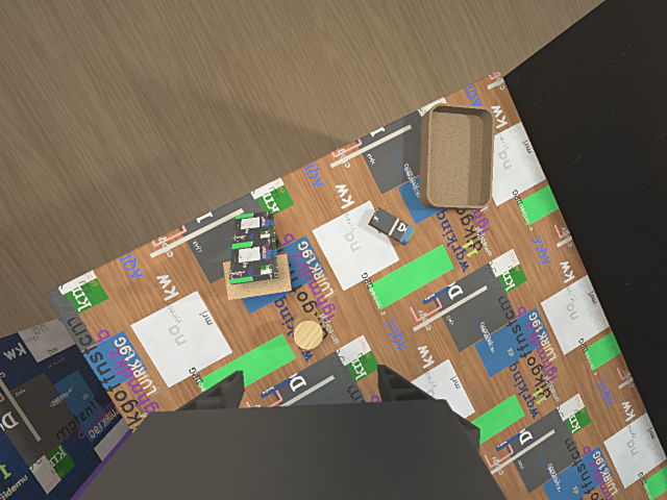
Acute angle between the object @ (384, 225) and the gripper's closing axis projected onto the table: 31 deg
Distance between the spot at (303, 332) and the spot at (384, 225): 16.0 centimetres
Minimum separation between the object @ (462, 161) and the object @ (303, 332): 19.8 centimetres
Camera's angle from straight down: 9 deg
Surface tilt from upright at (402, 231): 90 deg
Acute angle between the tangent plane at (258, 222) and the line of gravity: 36 deg
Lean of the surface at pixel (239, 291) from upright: 90 deg
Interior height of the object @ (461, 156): 1.9 centimetres
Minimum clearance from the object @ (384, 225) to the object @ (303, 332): 13.2 centimetres
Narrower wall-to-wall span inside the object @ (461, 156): 8.1 centimetres
